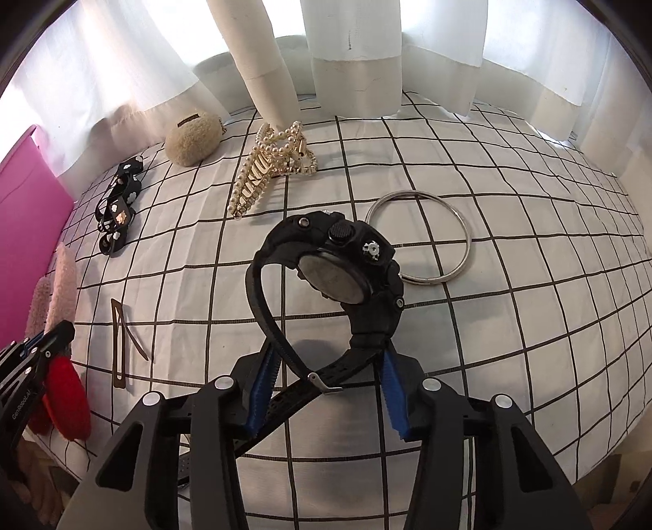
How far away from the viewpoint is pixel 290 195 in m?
0.174

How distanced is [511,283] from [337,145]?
0.568 feet

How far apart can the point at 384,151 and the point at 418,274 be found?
0.380 ft

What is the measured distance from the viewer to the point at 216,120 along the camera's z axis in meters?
0.201

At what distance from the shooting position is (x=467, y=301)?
0.128 metres

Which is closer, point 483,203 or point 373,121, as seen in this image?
point 483,203

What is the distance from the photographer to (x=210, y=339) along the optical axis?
0.132 m

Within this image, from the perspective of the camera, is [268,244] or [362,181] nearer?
[268,244]

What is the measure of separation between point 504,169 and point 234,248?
9.34 inches

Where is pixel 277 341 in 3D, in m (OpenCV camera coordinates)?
(-0.020, 0.026, 0.099)

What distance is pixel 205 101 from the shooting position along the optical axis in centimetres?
19.8

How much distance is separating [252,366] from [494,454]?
0.088 m

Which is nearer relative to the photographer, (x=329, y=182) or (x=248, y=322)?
(x=248, y=322)

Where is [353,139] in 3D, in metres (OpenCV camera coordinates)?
(0.023, -0.123, 0.198)

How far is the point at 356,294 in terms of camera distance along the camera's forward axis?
10.9 centimetres

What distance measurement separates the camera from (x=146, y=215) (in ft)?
0.619

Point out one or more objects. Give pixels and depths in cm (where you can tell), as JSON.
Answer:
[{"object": "black watch", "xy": [346, 269], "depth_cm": 10.3}, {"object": "large silver bangle", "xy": [424, 241]}, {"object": "checked tablecloth", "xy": [509, 326], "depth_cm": 11.7}]

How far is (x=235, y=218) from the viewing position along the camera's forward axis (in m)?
0.158
